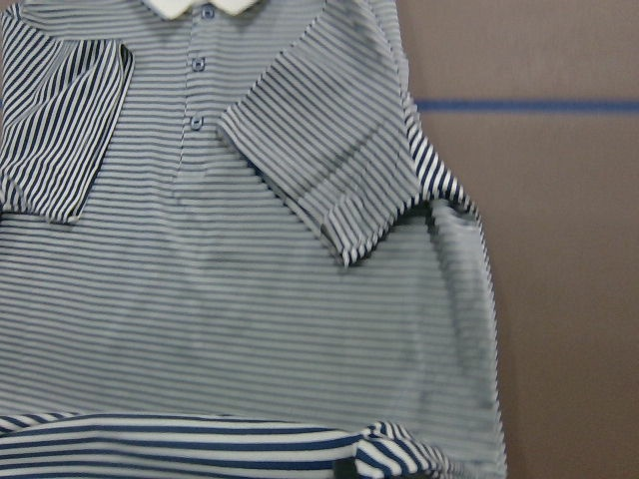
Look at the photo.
(1) What depth does the camera see pixel [402, 25] at? Tell me briefly.
Solution: Close to 367 millimeters.
(2) is pixel [583, 154] closer than 700 millimeters to the camera
Yes or no?
Solution: yes
(3) Depth estimate for pixel [274, 436], please. Tell me briefly.
Solution: I'd say 208 millimeters.
(4) So how far away from us is pixel [469, 399] in this picture? Tell me briefly.
Solution: Somewhere near 307 millimeters.
(5) distance camera pixel [361, 254]
Tell me briefly.
Solution: It's 337 millimeters away.
(6) Give an estimate of the distance between pixel [274, 436] and pixel [402, 25]. Tell me briefly.
Solution: It comes to 316 millimeters.
